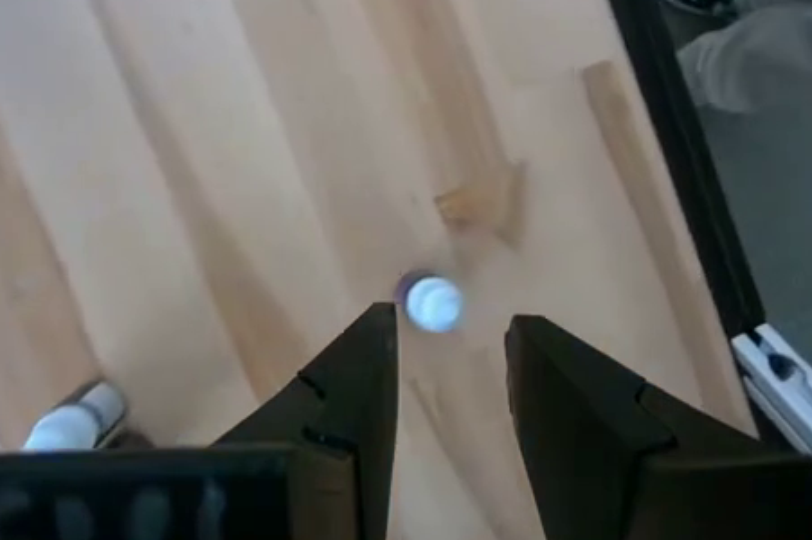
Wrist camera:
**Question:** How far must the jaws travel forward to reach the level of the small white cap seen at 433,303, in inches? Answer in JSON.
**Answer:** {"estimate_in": 3.0}

